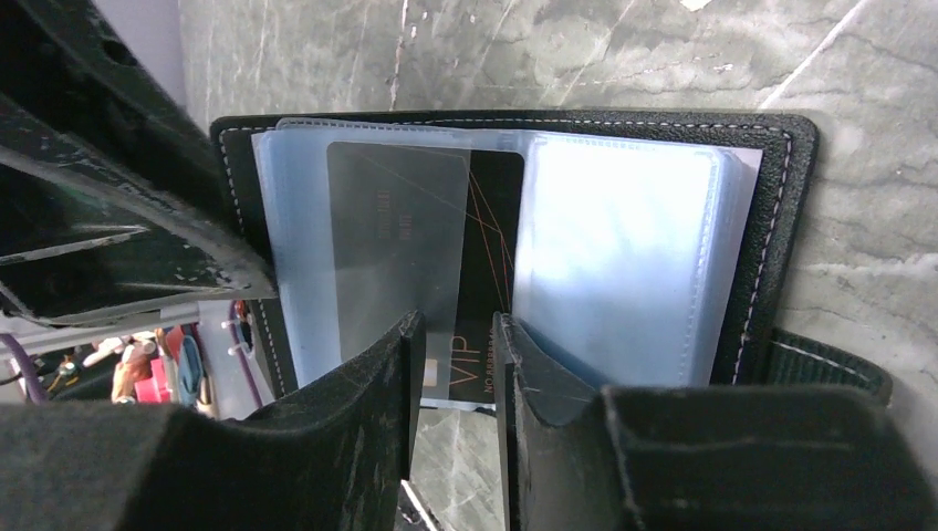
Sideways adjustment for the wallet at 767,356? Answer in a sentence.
Relative to the jaws, the side-to-side position of the wallet at 767,356 is 6.4 cm right.
